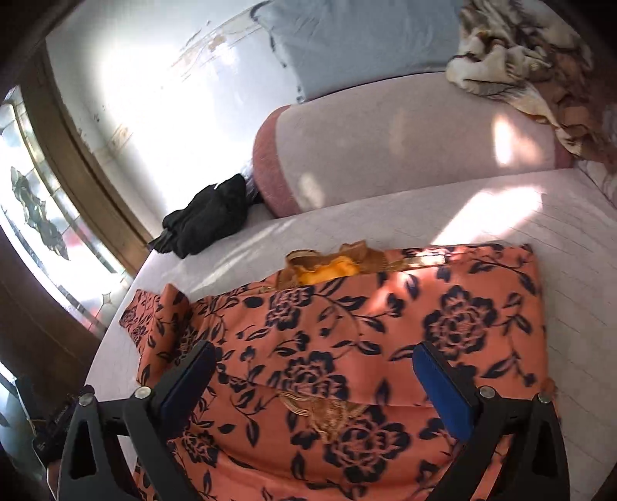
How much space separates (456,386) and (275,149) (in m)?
0.512

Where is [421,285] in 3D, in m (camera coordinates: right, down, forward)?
(0.101, 0.016, 0.202)

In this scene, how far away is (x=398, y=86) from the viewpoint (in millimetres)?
330

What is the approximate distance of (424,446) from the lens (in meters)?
0.113

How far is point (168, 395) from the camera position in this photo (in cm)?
6.2

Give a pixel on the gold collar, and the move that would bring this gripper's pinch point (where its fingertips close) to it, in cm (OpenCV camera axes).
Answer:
(328, 269), offset (1.9, -3.5, 16.2)

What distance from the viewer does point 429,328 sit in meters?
0.172

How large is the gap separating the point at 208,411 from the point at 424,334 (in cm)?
22.5

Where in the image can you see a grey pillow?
[366,42]

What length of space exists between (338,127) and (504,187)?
31.9 cm

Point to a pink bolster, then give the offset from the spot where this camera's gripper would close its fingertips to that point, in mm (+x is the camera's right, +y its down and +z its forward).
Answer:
(385, 153), offset (144, -261, 278)

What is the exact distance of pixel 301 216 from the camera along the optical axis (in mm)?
404

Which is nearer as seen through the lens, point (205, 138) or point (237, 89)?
point (237, 89)

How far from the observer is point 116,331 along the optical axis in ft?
1.525

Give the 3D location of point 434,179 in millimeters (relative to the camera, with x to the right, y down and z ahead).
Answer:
(208, -152, 342)

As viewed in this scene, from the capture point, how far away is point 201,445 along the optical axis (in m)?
0.166

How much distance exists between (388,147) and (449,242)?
0.261 m

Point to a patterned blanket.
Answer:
[520,58]

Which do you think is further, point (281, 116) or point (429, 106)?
point (281, 116)

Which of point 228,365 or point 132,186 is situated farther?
point 132,186

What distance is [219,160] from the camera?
2.512ft
